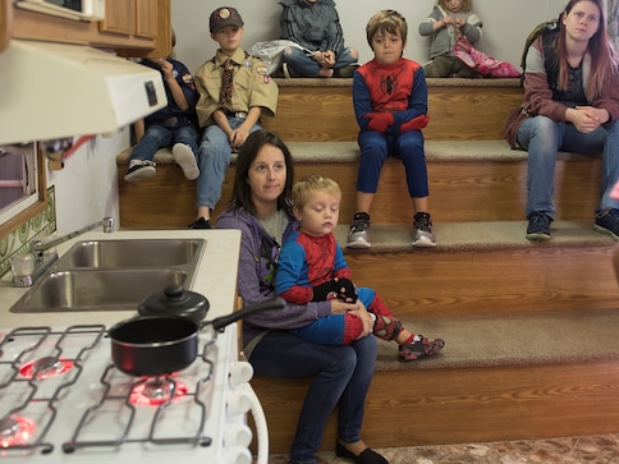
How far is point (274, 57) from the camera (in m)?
3.807
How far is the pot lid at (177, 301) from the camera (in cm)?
120.2
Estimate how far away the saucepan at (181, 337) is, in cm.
107.2
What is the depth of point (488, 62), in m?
3.809
